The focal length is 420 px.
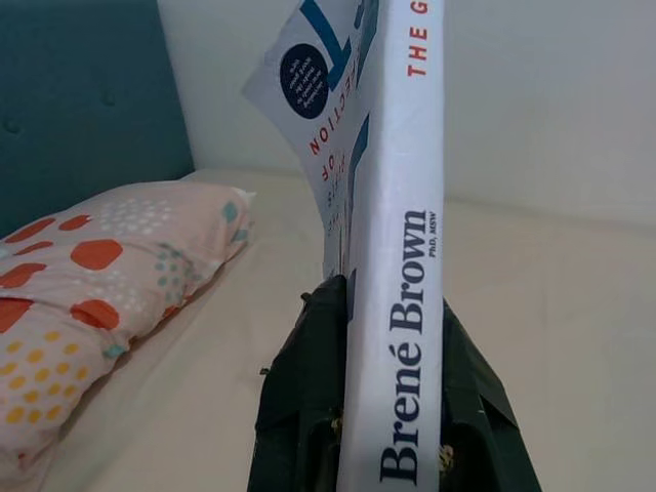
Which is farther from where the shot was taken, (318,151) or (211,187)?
(211,187)

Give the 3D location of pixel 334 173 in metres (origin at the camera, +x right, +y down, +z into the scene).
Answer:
(0.003, -0.030, 0.180)

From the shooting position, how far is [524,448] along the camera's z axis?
6.3cm

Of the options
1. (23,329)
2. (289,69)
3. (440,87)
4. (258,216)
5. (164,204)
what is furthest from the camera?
(258,216)

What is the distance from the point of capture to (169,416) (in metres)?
0.51

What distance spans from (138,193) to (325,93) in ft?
2.23

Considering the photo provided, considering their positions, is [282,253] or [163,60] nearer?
[282,253]

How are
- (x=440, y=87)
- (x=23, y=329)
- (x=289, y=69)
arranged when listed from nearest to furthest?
(x=440, y=87) < (x=289, y=69) < (x=23, y=329)

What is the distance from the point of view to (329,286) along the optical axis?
0.09m

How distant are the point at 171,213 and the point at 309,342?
69.0 centimetres

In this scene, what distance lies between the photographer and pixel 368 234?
7.2cm

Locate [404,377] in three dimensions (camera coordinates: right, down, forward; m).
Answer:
(0.012, 0.021, 0.064)

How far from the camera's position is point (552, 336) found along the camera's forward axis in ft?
1.88

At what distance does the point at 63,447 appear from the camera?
1.630 feet

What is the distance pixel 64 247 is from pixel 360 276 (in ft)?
2.16

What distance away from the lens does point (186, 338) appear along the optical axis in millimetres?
641

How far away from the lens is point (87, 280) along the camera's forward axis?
0.56 meters

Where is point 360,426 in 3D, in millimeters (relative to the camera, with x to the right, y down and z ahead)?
(5, 27, 62)

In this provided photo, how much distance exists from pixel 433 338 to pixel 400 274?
0.45 inches

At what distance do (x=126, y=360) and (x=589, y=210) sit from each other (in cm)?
87.8

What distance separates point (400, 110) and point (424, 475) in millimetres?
62

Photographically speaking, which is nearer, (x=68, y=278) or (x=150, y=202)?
(x=68, y=278)

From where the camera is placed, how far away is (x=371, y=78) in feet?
0.28
